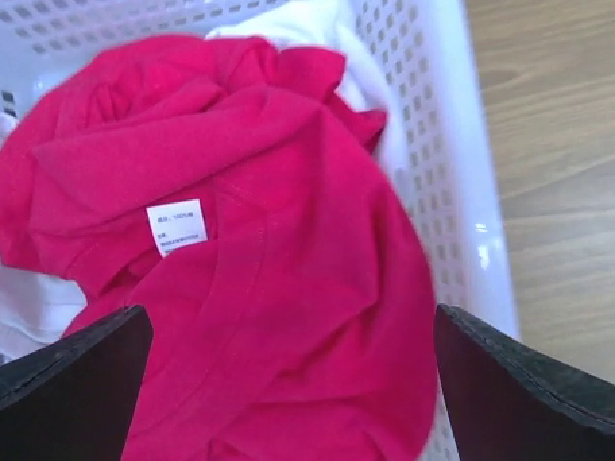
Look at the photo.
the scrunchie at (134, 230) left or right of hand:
Not in frame.
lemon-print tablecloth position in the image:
Lemon-print tablecloth not visible.
fingertips → the crumpled pinkish-red t-shirt at (239, 263):
3.6 in.
white basket pixel:
(443, 143)
